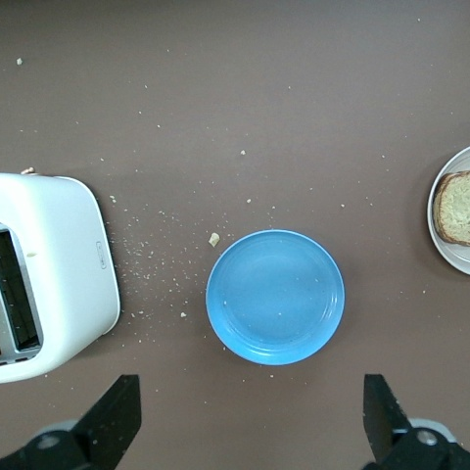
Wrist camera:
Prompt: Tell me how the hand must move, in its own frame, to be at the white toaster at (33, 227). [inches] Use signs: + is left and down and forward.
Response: [9.4, -2.1, 8.9]

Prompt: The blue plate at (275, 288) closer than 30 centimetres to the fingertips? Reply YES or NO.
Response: NO.

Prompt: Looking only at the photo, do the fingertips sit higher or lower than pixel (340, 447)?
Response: Higher.

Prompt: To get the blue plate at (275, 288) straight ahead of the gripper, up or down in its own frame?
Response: down

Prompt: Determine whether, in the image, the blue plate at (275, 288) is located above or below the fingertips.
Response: Above.

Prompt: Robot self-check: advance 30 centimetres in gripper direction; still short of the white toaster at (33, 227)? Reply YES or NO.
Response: NO.

